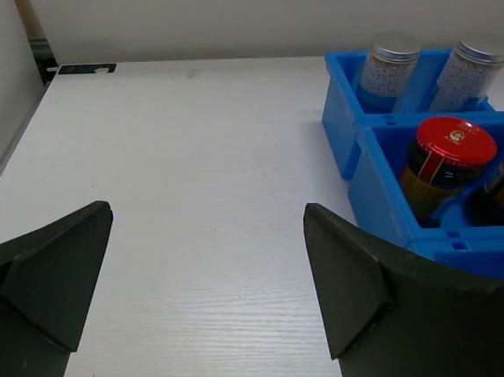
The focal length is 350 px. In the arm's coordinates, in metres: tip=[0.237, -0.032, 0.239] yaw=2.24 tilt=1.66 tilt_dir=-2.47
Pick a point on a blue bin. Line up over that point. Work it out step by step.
Blue bin: at (341, 101)
Going straight down, the gripper lands at: (212, 367)
Gap right in the image ≈ 0.163 m
Gap up in the image ≈ 0.288 m
Image right, in the arm's axes = (cos(yaw), sin(yaw)) = (cos(2.24), sin(2.24)) = (-0.620, 0.784)
Image up, in the arm's axes = (-sin(yaw), cos(yaw)) = (-0.784, -0.620)
Move = gap right · image right + gap up · image up = 0.163 · (-0.620, 0.784) + 0.288 · (-0.784, -0.620) = (-0.327, -0.051) m
Goal = tip + move = (0.237, -0.032) + (-0.327, -0.051) = (-0.090, -0.083) m
Length of the move = √((-0.327)² + (-0.051)²) = 0.331 m
Lined up already (within 0.02 m)? 0.331 ≥ 0.02, so no
